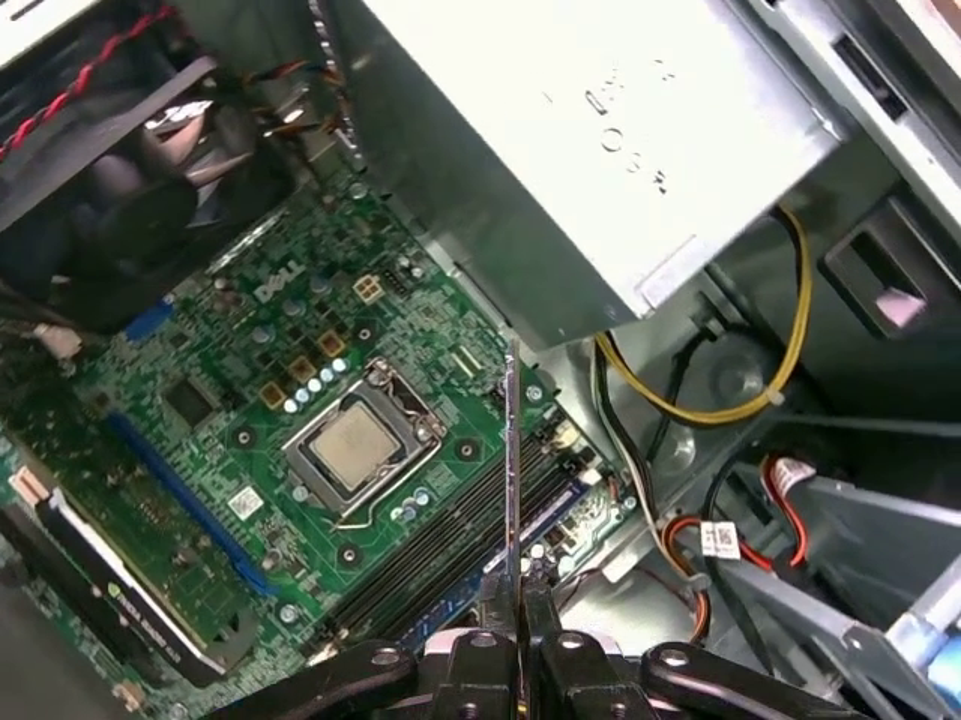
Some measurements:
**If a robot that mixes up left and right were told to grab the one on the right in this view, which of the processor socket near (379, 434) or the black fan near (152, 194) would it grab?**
the black fan

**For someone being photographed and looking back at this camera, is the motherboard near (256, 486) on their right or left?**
right

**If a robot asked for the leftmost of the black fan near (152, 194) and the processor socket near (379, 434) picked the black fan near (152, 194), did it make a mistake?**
no

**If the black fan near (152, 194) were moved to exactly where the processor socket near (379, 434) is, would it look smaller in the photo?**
yes

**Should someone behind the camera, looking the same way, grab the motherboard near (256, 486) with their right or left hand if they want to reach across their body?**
right

